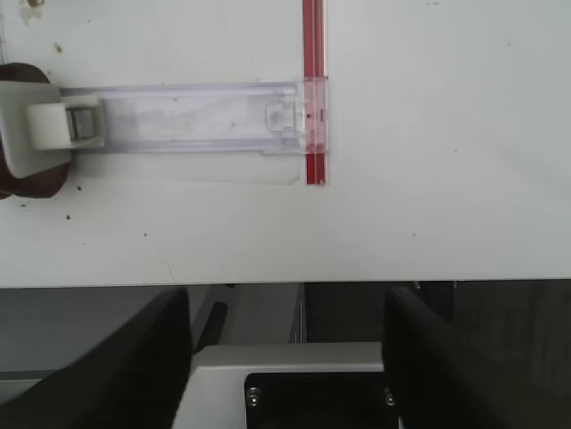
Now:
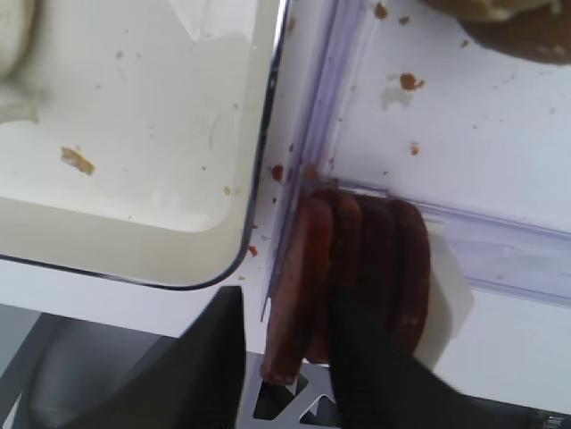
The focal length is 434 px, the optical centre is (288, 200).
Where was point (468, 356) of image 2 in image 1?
[199, 233]
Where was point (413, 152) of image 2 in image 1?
[58, 50]
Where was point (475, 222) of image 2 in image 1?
[130, 95]
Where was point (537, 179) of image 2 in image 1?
[151, 48]
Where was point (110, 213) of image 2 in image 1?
out of view
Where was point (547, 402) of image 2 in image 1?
[294, 270]
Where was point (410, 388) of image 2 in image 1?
on the gripper
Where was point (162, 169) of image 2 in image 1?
out of view
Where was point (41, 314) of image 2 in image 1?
out of view
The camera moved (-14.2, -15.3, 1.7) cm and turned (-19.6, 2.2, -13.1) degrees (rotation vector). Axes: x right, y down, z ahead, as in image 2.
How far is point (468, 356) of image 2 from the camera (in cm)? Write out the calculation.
In image 1: (199, 233)
Lens distortion: small
With the camera's turn undone = (199, 233) rotated by (19.6, -2.2, 13.1) degrees = (190, 58)
Disparity in y = 58 - 356 = -298 px
Pixels from centre = 58 - 200 = -142 px
Depth = (focal length × move down - pixels from centre × move ahead) / disparity = (434 × (-15.3) - (-142) × 1.7) / (-298) = (-6640.2 - (-241.4)) / (-298) = -6398.8 / (-298) = 21.5 cm
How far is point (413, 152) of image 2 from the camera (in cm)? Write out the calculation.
In image 1: (58, 50)
Lens distortion: small
With the camera's turn undone = (58, 50) rotated by (19.6, -2.2, 13.1) degrees = (48, -223)
Disparity in y = -223 - 152 = -375 px
Pixels from centre = -223 - 200 = -423 px
Depth = (focal length × move down - pixels from centre × move ahead) / disparity = (434 × (-15.3) - (-423) × 1.7) / (-375) = (-6640.2 - (-719.1)) / (-375) = -5921.1 / (-375) = 15.8 cm
